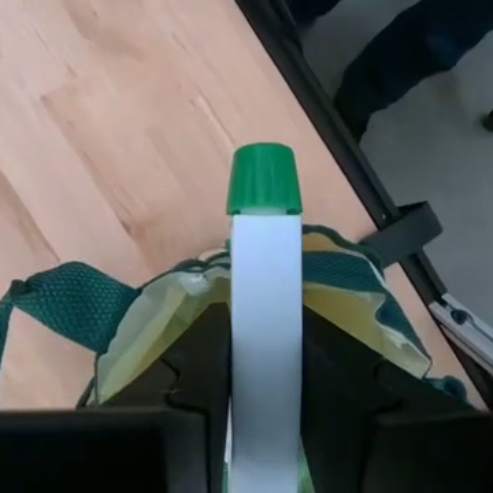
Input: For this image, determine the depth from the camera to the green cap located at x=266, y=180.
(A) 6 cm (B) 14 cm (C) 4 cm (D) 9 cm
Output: D
